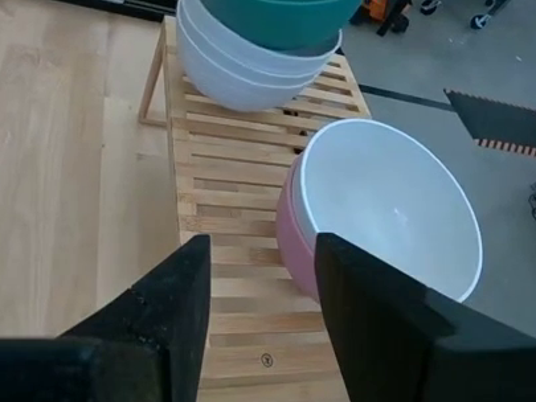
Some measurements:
How far does the arm still need to advance before the fingertips are even with the white bowl seen at (379, 195) (centimeters)? No need to be exact.
23 centimetres.

How far does the arm still need to advance before the fingertips are even with the pink bowl seen at (295, 251) (centimeters)? No need to be exact.
16 centimetres.

left or right of the gripper, the white bowl seen at (379, 195)?
Right.

